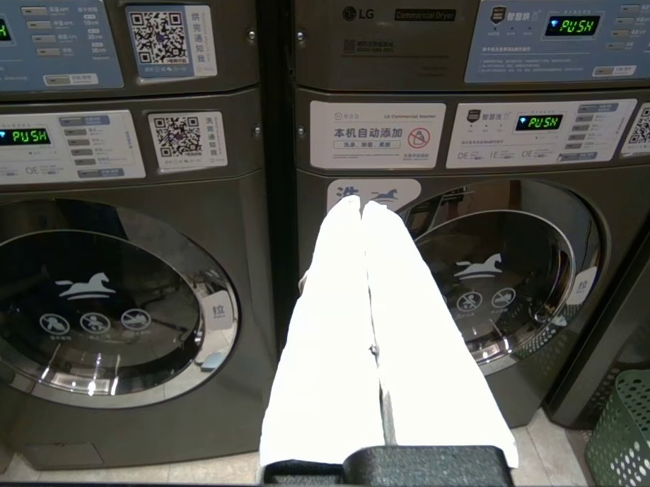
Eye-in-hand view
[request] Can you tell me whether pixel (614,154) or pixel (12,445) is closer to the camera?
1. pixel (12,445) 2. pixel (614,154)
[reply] 2
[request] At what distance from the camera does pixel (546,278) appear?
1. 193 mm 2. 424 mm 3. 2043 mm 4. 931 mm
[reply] 4
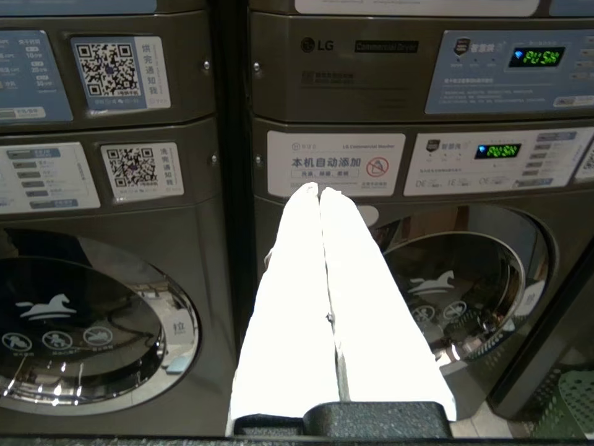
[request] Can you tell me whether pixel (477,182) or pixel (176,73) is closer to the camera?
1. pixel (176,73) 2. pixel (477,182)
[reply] 1
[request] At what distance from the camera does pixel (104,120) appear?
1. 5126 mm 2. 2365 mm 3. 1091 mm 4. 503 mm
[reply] 4
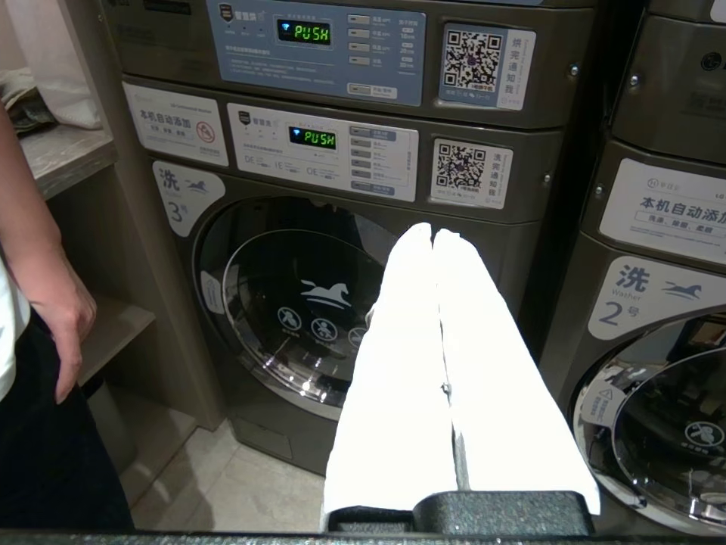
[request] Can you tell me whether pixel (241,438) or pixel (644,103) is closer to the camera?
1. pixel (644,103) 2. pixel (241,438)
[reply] 1
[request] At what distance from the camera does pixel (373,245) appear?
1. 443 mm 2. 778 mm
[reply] 2
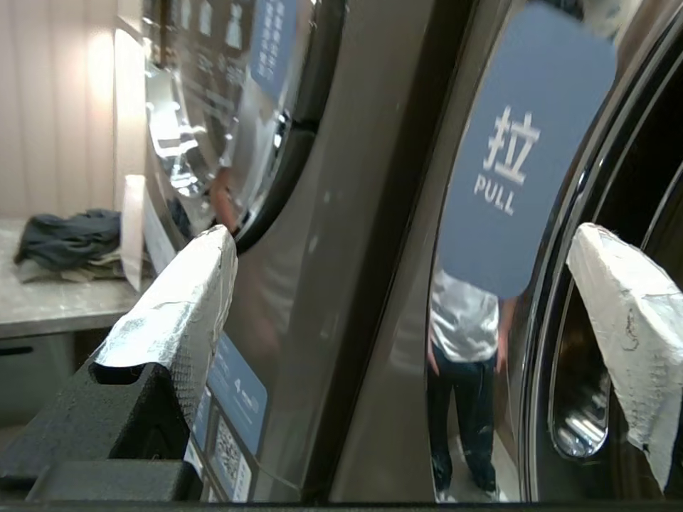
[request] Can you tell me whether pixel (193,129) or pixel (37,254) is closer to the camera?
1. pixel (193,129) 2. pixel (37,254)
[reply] 1
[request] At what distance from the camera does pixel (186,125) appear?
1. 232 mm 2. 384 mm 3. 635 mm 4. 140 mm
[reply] 3
